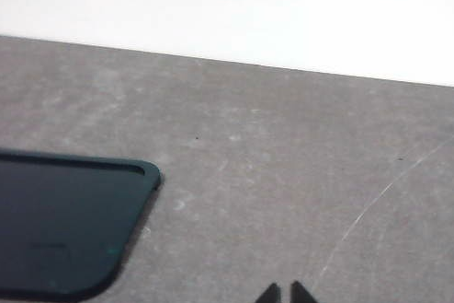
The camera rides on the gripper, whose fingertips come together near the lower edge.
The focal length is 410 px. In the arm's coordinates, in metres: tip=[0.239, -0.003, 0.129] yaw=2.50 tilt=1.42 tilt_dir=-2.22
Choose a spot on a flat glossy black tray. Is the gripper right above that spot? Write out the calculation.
Flat glossy black tray: pixel (56, 227)
Spot straight below the gripper: below the image
Error right in the image ~ -0.162 m
Error up in the image ~ 0.159 m
Image right, in the arm's axes = (cos(yaw), sin(yaw)) = (cos(2.50), sin(2.50)) = (-0.801, 0.598)
Image up, in the arm's axes = (-sin(yaw), cos(yaw)) = (-0.598, -0.801)
Move = error right * image right + error up * image up = -0.162 * (-0.801, 0.598) + 0.159 * (-0.598, -0.801) = (0.035, -0.224) m
Target = tip + move = (0.239, -0.003) + (0.035, -0.224) = (0.274, -0.227) m
Distance to move = sqrt(0.035**2 + (-0.224)**2) = 0.227 m
Lined up (within 0.02 m)? 0.227 >= 0.02, so no
